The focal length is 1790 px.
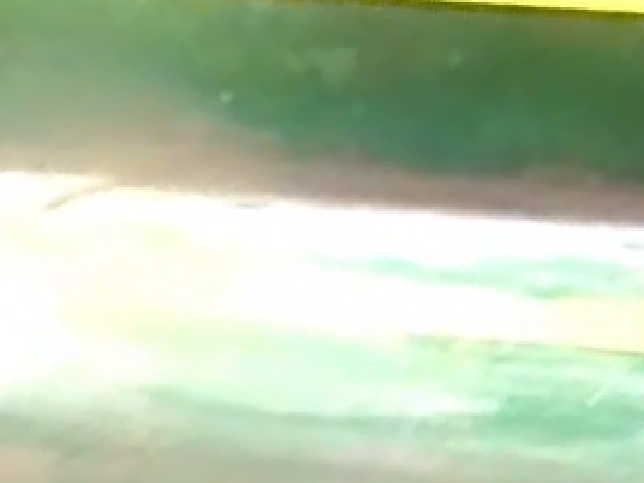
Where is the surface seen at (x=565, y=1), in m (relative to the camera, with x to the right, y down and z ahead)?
(0.214, -0.211, 1.560)

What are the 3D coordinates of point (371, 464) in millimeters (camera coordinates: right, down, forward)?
(19, 88, 709)

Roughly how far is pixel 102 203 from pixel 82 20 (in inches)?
22.52

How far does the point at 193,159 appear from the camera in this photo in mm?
2051

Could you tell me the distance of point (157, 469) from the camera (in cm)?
67.4

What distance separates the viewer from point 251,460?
70.0 centimetres

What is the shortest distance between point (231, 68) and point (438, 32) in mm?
240

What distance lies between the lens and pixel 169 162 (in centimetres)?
205.5

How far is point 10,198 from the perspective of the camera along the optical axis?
5.023ft

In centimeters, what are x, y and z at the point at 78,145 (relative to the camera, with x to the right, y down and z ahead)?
(-28.2, -11.1, 206.2)

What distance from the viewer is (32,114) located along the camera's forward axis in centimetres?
206.0

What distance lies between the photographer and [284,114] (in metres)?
2.031

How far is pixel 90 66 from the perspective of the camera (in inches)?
80.29

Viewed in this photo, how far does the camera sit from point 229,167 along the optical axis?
2046 millimetres
